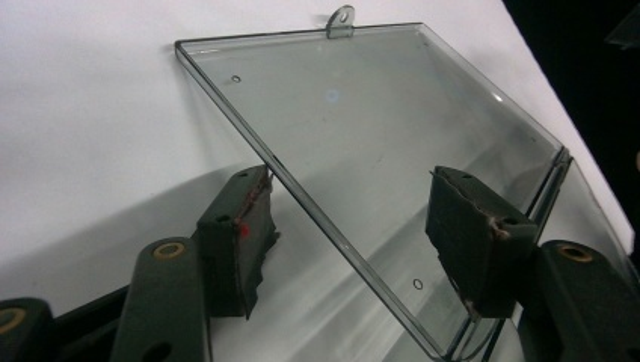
If I'm looking through this camera, how far away is the spot at <366, 323>? -> approximately 121mm
the depth at the spot at <381, 228>? -> approximately 143mm
The spot at <0, 162> or the spot at <403, 202>, which one's closer? -> the spot at <0, 162>
